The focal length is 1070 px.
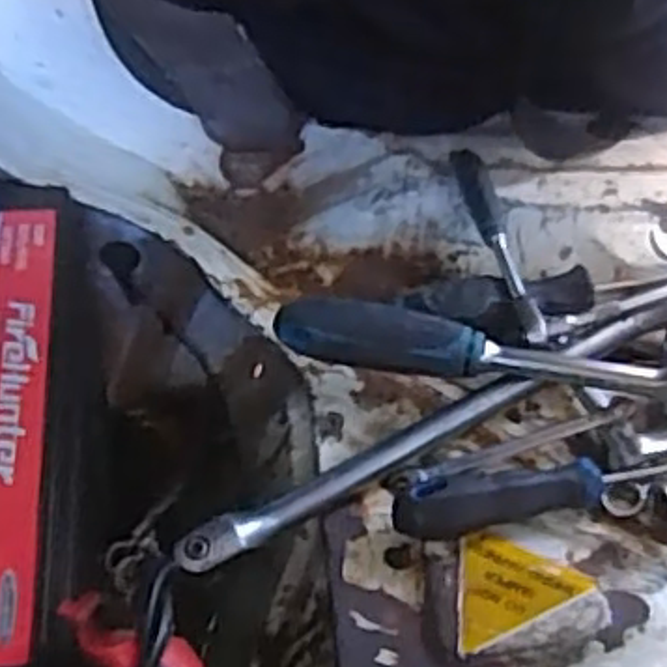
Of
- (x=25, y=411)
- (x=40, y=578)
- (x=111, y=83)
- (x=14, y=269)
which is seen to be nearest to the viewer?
(x=40, y=578)

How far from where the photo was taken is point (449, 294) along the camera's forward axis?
0.573m

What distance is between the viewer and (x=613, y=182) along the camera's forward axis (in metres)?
0.630

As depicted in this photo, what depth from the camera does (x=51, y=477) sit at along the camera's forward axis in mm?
433

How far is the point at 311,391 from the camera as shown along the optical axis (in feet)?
1.842

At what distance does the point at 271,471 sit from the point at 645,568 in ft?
0.649

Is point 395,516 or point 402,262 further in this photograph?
point 402,262

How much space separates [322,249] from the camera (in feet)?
2.077

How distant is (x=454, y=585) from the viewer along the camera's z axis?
47.1cm

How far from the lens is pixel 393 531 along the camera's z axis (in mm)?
494

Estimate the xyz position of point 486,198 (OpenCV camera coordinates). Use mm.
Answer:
(85, -74, 600)

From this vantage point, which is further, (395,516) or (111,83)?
(111,83)

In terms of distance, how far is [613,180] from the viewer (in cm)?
63.1

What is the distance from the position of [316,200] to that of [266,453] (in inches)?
6.39

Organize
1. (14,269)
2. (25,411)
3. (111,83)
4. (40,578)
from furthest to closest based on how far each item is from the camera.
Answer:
(111,83) > (14,269) > (25,411) > (40,578)

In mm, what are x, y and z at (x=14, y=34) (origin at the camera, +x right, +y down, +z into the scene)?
(-164, -153, 583)

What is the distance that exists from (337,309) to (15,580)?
8.42 inches

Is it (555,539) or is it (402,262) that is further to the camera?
(402,262)

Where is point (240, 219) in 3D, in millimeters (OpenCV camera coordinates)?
(-56, -69, 668)

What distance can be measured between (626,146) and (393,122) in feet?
0.481

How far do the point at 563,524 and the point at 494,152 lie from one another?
0.249 meters

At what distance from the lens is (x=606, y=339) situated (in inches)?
21.64

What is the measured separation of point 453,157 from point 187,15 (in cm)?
17.7
